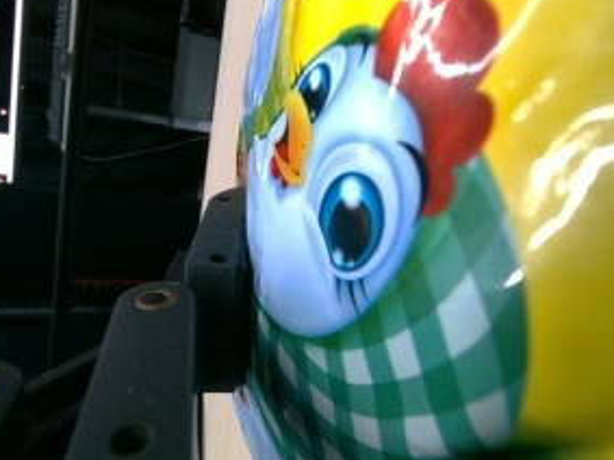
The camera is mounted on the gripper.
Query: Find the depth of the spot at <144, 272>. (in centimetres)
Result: Seen from the camera, the spot at <144, 272> lies at a depth of 192.9 cm.
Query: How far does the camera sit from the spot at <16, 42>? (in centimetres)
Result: Seen from the camera, the spot at <16, 42> lies at a depth of 145.6 cm.
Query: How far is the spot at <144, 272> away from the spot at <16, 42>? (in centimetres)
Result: Taking depth into account, the spot at <144, 272> and the spot at <16, 42> are 94.0 cm apart.
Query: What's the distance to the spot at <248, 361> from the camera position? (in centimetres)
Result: The camera is separated from the spot at <248, 361> by 9.5 cm.
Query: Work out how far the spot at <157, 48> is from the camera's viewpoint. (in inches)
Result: Looking through the camera, the spot at <157, 48> is about 72.6 in away.
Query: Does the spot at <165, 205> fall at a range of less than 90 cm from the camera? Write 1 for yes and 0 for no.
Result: 0
